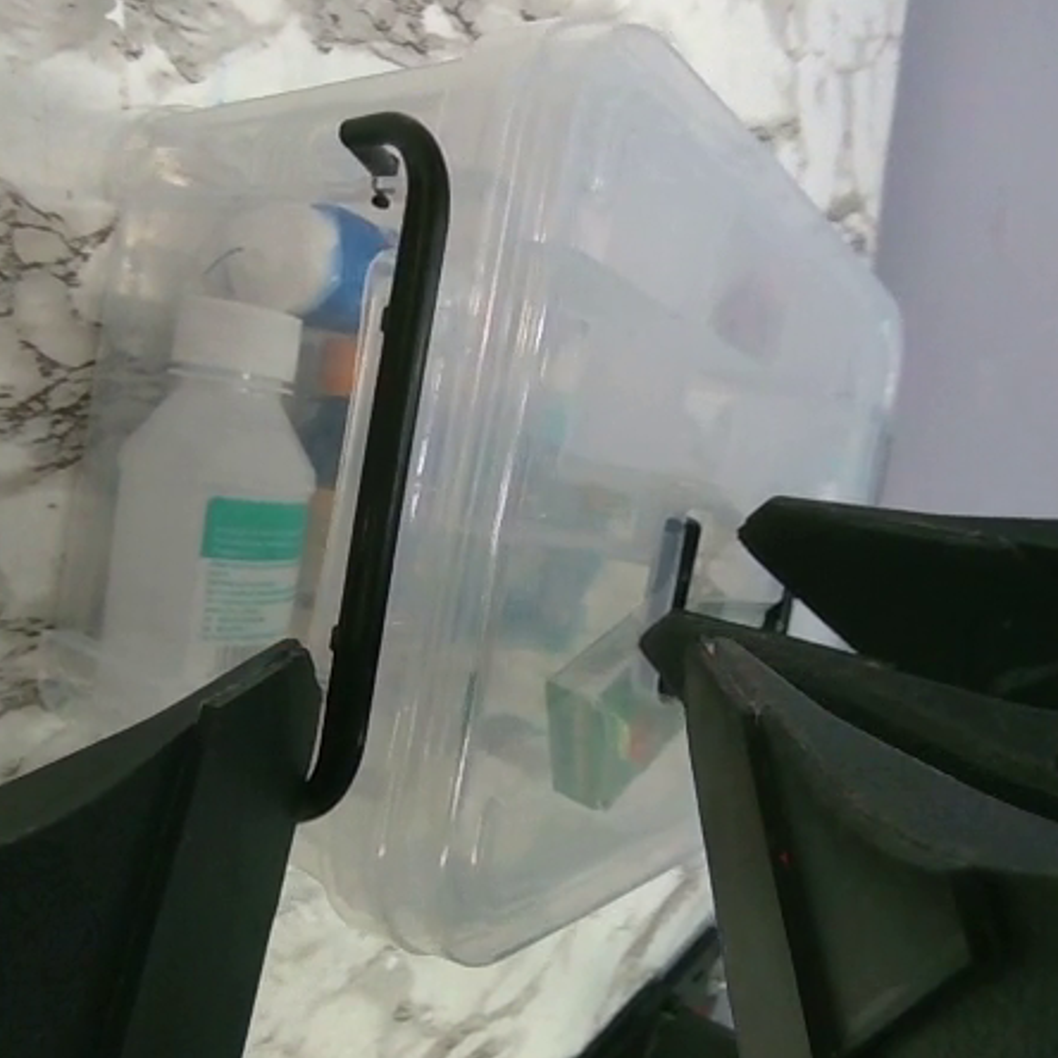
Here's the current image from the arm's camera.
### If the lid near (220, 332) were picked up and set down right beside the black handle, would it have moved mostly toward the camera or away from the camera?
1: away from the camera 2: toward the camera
2: toward the camera

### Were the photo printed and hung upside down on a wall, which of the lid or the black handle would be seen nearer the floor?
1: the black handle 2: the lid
1: the black handle

